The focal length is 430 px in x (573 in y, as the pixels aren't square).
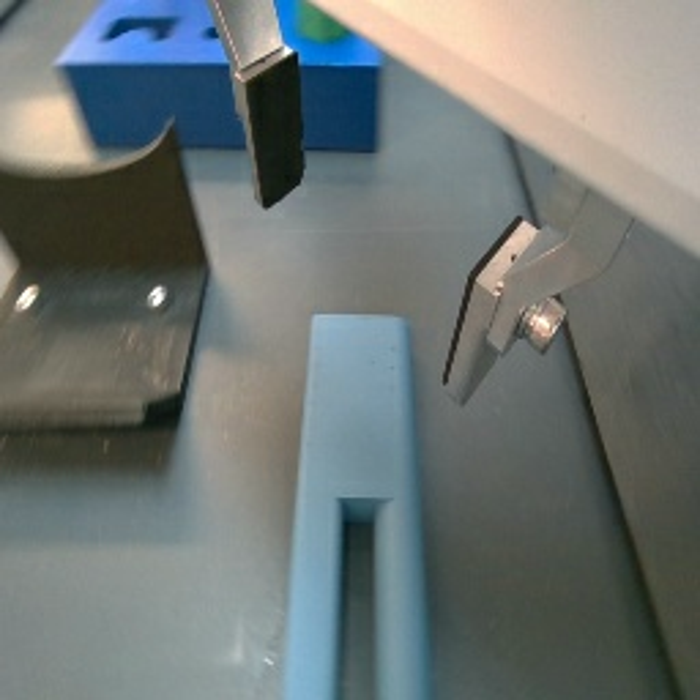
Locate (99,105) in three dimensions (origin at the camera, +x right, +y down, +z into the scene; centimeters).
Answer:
(-18.1, -13.7, 31.5)

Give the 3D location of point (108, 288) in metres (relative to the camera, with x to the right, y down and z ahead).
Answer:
(-0.139, -0.027, 0.252)

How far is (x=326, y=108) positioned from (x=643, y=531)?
26.6cm

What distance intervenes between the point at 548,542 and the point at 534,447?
0.04 meters

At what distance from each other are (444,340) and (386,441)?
0.07 metres

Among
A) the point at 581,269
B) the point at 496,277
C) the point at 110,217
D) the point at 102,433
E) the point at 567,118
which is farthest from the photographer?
the point at 110,217

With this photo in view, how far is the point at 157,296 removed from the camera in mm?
243

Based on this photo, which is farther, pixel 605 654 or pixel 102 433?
pixel 102 433

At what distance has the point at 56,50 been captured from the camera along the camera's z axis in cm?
41.9

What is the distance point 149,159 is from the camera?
0.711ft

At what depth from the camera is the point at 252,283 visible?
0.26m

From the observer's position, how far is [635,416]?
19.0cm

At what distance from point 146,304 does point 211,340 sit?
0.04 metres

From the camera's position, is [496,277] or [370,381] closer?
[496,277]

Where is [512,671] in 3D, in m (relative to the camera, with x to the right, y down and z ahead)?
(0.065, 0.092, 0.161)

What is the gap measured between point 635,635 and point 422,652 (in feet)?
0.29

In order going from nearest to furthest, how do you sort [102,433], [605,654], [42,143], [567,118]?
[567,118], [605,654], [102,433], [42,143]

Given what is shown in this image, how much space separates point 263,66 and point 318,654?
6.06 inches

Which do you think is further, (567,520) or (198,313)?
(198,313)

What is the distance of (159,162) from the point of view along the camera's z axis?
0.22 meters

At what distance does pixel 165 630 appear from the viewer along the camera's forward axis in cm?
17.1

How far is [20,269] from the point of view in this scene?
260mm

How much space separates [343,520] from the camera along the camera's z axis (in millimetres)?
180
